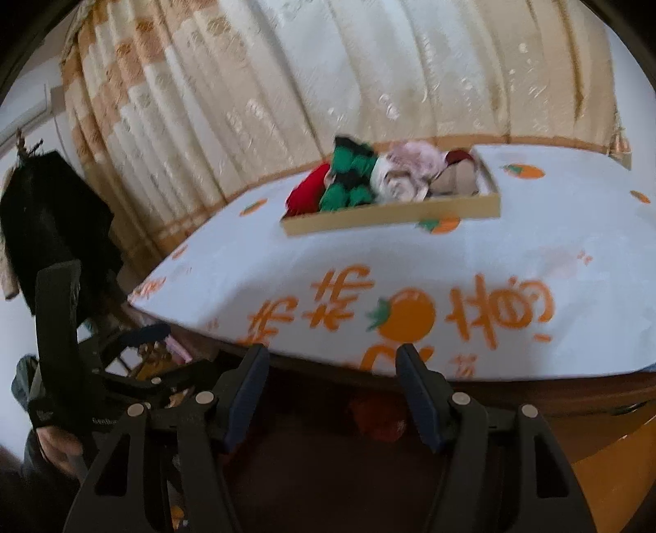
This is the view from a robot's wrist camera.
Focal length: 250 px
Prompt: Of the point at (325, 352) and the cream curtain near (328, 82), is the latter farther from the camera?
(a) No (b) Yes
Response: (b) Yes

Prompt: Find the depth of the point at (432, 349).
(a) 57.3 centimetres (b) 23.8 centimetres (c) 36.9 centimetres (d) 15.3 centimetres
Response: (d) 15.3 centimetres

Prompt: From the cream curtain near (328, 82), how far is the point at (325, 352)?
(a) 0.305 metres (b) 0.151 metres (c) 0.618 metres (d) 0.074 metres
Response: (c) 0.618 metres

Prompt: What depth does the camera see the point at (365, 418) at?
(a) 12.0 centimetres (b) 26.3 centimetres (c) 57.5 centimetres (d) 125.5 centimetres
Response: (b) 26.3 centimetres

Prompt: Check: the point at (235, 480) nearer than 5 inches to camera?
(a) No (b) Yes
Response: (a) No

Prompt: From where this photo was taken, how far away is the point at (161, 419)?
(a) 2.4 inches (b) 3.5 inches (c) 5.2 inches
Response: (a) 2.4 inches

